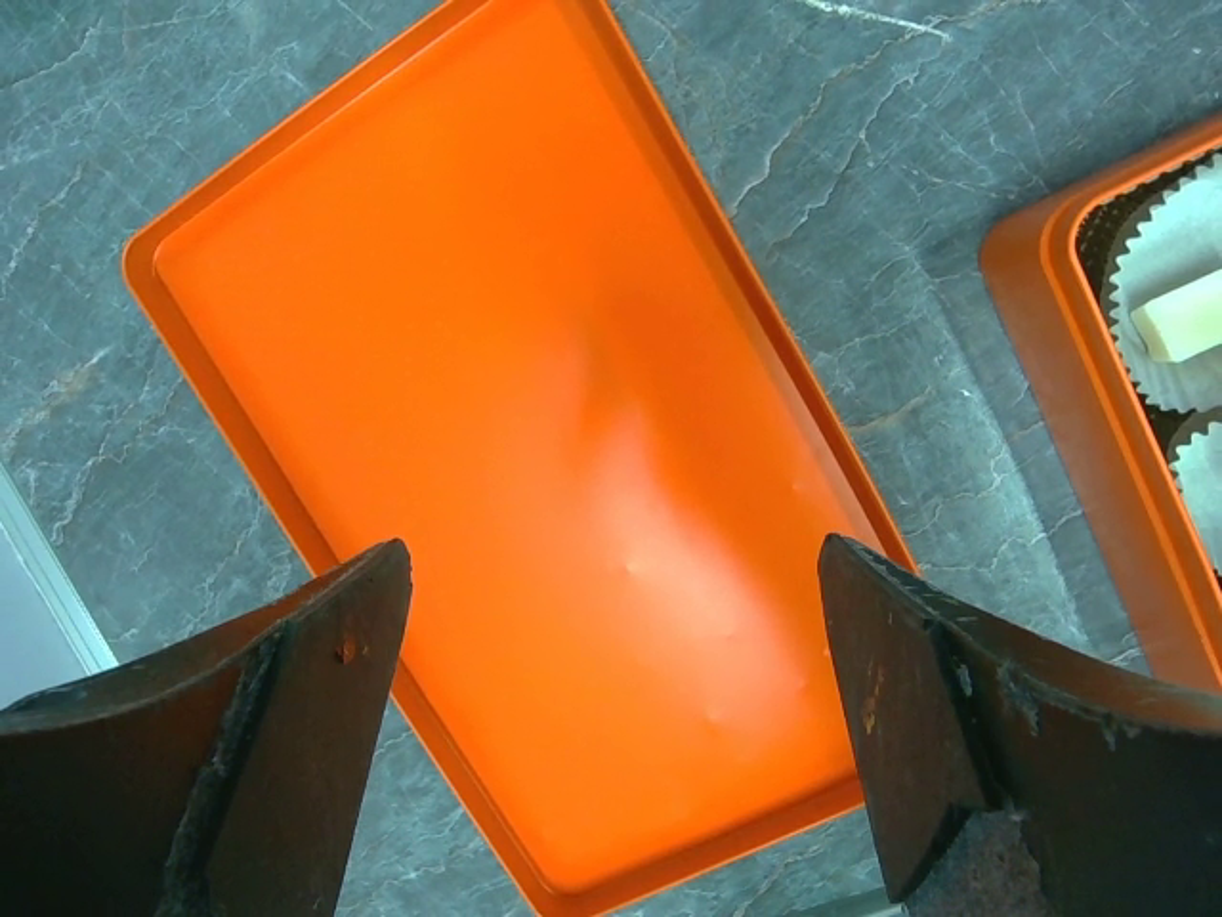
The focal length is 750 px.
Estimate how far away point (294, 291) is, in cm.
28.4
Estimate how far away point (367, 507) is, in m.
0.297
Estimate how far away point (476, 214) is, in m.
0.270
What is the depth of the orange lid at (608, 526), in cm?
28.3
